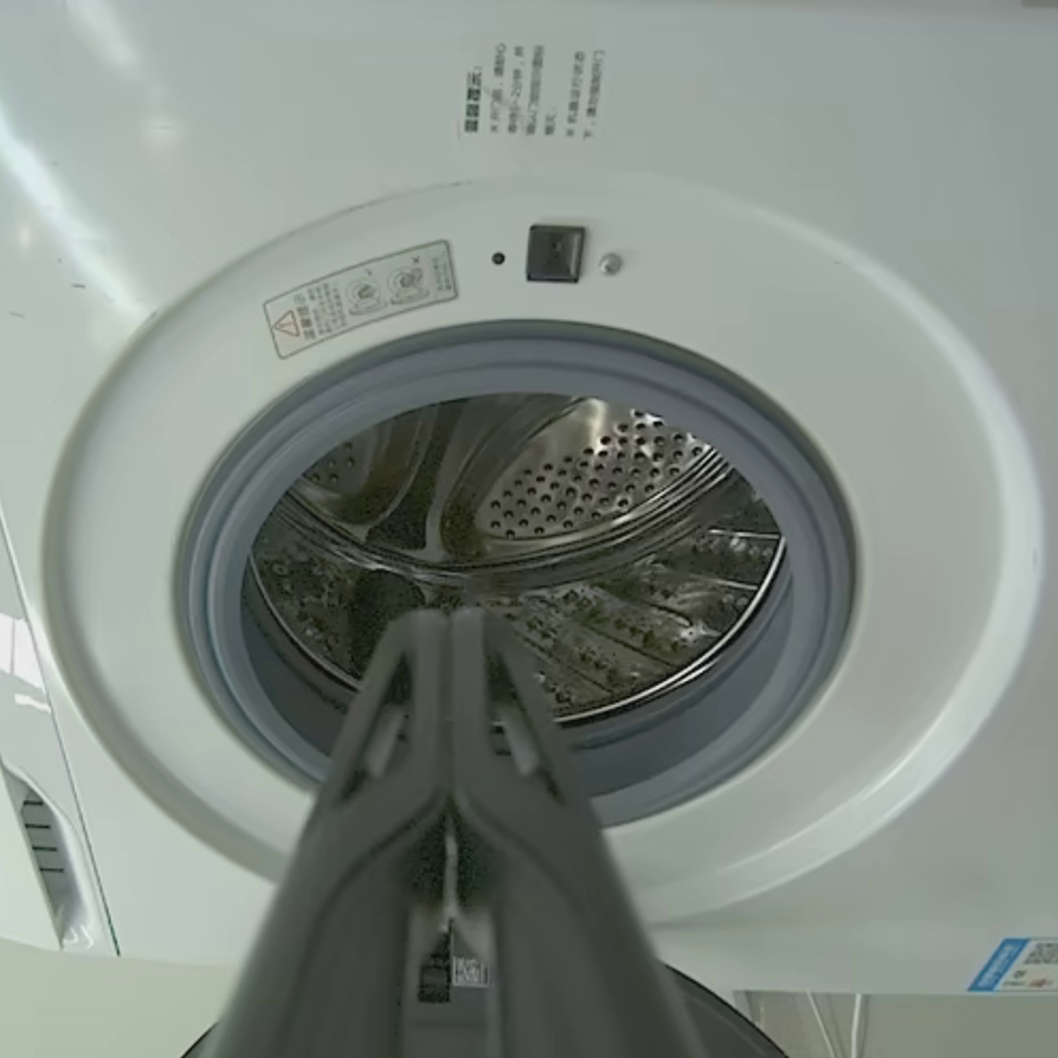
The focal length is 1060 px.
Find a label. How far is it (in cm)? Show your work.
Pixel: (390, 284)
Opposite edges: (270, 328), (453, 265)
Span in the image = sqrt((453 - 270)^2 + (328 - 265)^2) = 194 px
Actual span: about 8.0 cm
Depth = focal length * actual span / span in the image = 1060 * 8.0 / 194 = 43.7 cm
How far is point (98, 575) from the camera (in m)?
0.519
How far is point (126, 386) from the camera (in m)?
0.450
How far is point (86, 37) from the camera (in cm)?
35.1
